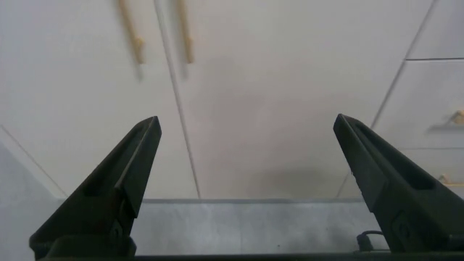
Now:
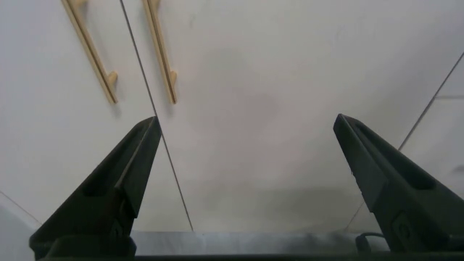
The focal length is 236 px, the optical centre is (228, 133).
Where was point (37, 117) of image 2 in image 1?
[75, 79]
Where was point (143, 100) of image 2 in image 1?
[163, 62]
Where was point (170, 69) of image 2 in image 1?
[186, 34]
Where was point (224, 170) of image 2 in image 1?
[228, 129]
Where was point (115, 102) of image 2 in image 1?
[140, 63]
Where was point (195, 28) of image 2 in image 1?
out of view
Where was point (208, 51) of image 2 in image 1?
[216, 18]
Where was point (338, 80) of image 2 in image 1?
[318, 42]
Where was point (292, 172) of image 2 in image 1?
[286, 132]
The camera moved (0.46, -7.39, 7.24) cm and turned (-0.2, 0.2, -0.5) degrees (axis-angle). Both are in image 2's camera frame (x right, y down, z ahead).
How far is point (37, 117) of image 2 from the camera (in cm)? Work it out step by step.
In image 1: (75, 79)
Lens distortion: small
Without the rotation = (75, 79) rotated by (0.2, -0.2, 0.5) degrees = (74, 77)
Disparity in y = 77 - 117 = -40 px
Pixels from centre = 77 - 133 = -56 px
Depth = (focal length × move down - pixels from centre × move ahead) / disparity = (236 × (-7.39) - (-56) × 7.24) / (-40) = (-1744.04 - (-405.44)) / (-40) = -1338.6 / (-40) = 33.5 cm
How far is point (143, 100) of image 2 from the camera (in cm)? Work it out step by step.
In image 1: (163, 62)
Lens distortion: small
Without the rotation = (163, 62) rotated by (0.2, -0.2, 0.5) degrees = (163, 60)
Disparity in y = 60 - 100 = -40 px
Pixels from centre = 60 - 133 = -73 px
Depth = (focal length × move down - pixels from centre × move ahead) / disparity = (236 × (-7.39) - (-73) × 7.24) / (-40) = (-1744.04 - (-528.52)) / (-40) = -1215.52 / (-40) = 30.4 cm
